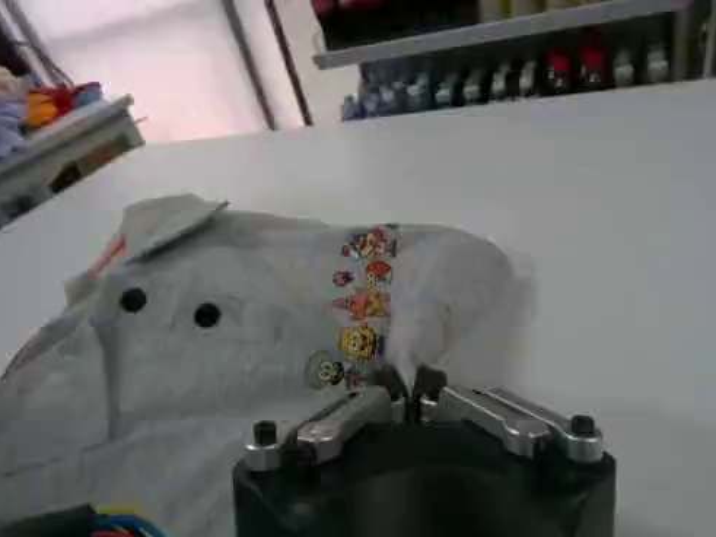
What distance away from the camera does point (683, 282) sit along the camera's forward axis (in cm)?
23.1

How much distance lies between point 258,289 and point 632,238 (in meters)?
0.221

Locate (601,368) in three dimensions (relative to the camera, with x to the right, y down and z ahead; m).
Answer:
(0.108, 0.044, 0.205)

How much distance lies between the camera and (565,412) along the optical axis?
0.194 meters

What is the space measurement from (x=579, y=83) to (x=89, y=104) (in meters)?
1.200

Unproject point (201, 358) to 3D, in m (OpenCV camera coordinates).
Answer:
(-0.084, 0.048, 0.266)

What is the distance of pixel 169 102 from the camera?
245.3 cm

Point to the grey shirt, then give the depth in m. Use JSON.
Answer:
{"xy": [245, 343], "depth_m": 0.267}

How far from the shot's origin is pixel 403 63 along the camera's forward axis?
4.745 ft

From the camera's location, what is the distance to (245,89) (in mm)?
2226

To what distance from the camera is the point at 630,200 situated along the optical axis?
0.980ft

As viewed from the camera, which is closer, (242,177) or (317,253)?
(317,253)

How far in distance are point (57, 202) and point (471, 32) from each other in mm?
933

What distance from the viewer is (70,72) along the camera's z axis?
2601 millimetres

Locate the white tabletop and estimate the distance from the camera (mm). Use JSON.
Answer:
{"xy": [684, 219], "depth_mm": 269}

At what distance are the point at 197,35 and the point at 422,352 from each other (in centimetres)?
230.6

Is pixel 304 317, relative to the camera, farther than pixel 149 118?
No

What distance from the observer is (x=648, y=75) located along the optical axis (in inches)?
41.62

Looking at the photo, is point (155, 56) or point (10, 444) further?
point (155, 56)
